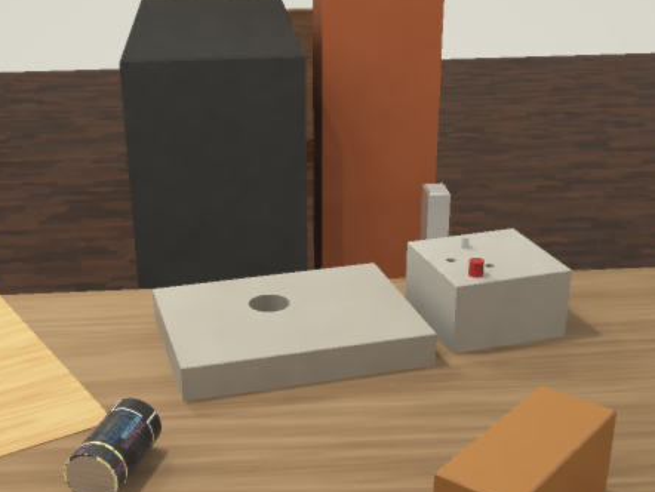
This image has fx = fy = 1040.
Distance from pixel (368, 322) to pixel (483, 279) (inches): 2.7
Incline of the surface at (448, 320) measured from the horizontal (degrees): 90
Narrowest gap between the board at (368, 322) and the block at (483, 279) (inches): 0.5
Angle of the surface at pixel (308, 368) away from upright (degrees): 0
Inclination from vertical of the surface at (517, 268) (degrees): 89
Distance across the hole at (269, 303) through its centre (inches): 0.9
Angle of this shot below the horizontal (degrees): 22
